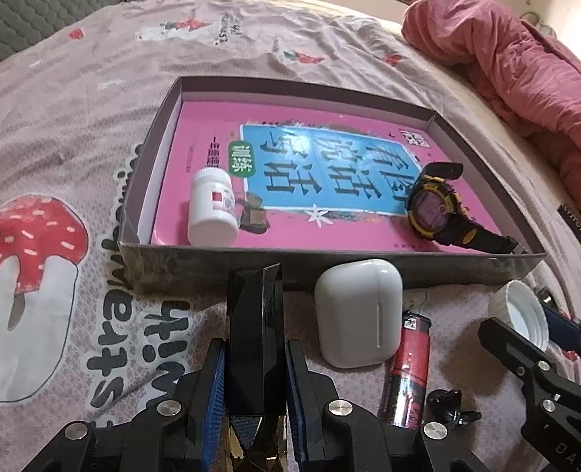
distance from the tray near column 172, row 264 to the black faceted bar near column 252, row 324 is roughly 5.5 cm
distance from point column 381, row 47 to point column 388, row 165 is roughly 52.6 cm
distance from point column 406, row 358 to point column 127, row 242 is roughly 15.7 cm
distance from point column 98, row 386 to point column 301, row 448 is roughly 10.3 cm
